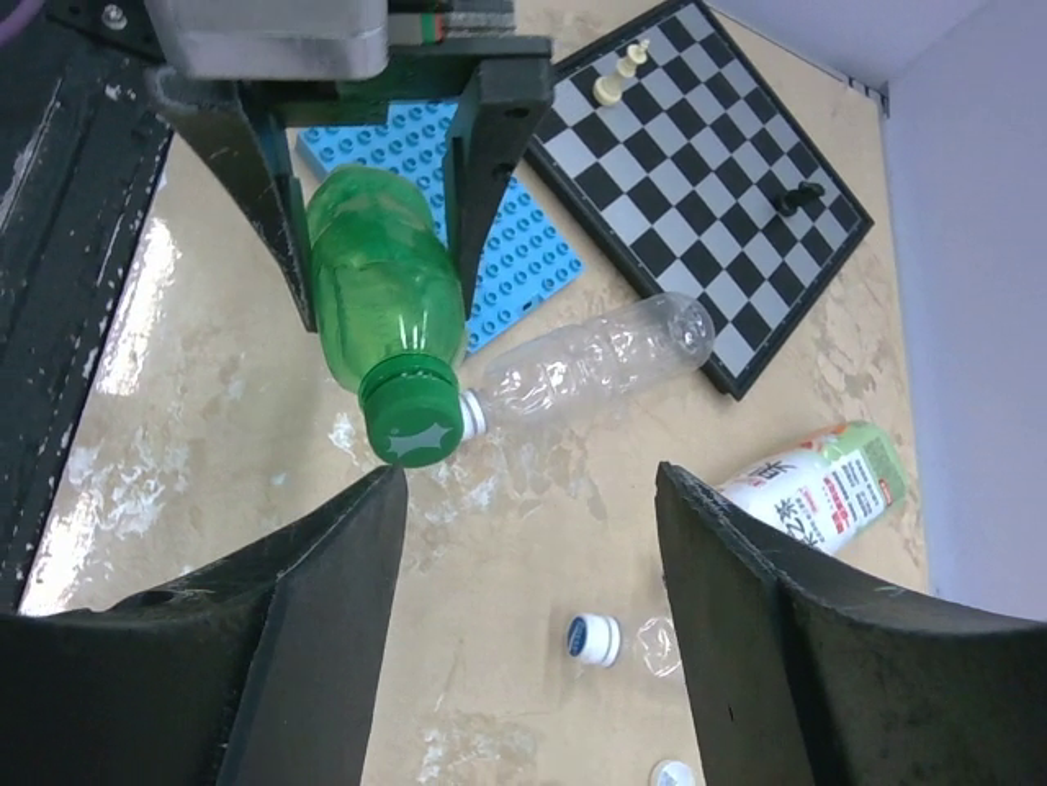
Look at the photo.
Question: Suppose you set the green cap at (409, 393) and the green bottle at (386, 287) one over the other. Which one could fully conceal the other beneath it, the green cap at (409, 393) or the green bottle at (386, 287)?
A) the green bottle
B) the green cap
Answer: A

Question: If you rescaled a life-size picture of the green cap at (409, 393) to the real size of the green bottle at (386, 287), would it get bigger?
A) yes
B) no
Answer: A

